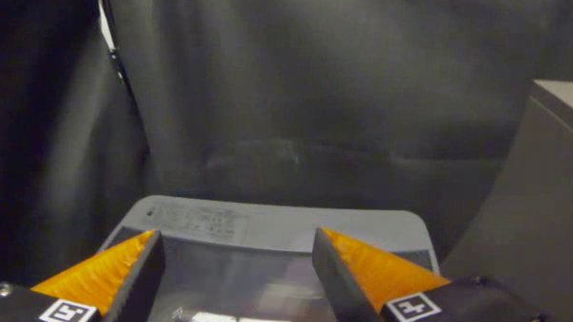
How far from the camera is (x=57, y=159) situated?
0.894ft

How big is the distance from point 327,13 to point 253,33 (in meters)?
0.072

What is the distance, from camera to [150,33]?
259 mm

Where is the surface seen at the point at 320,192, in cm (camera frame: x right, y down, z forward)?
(3.9, 4.3, 35.7)

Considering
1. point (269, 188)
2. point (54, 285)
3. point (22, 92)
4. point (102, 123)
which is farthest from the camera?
point (269, 188)

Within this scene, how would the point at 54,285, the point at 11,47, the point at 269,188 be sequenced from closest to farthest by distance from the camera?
the point at 54,285 < the point at 11,47 < the point at 269,188

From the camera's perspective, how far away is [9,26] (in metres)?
0.173

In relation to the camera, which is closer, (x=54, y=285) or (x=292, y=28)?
(x=54, y=285)

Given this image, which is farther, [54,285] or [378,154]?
[378,154]

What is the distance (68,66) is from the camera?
9.44 inches

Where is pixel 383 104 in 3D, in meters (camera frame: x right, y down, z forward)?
(0.097, -0.060, 0.292)

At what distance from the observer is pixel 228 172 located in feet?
1.157

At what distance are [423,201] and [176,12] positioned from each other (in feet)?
1.188

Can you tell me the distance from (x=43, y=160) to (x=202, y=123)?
7.45 inches

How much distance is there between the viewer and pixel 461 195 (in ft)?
1.120

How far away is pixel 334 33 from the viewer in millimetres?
254

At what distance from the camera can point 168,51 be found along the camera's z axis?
273 mm

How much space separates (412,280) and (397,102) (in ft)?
0.745

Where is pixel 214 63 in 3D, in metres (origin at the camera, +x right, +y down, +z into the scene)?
(-0.069, -0.108, 0.282)

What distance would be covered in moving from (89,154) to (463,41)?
0.403 metres

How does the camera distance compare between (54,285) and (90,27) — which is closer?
(54,285)

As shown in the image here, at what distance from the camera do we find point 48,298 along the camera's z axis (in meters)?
0.067

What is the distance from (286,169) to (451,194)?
0.205 metres
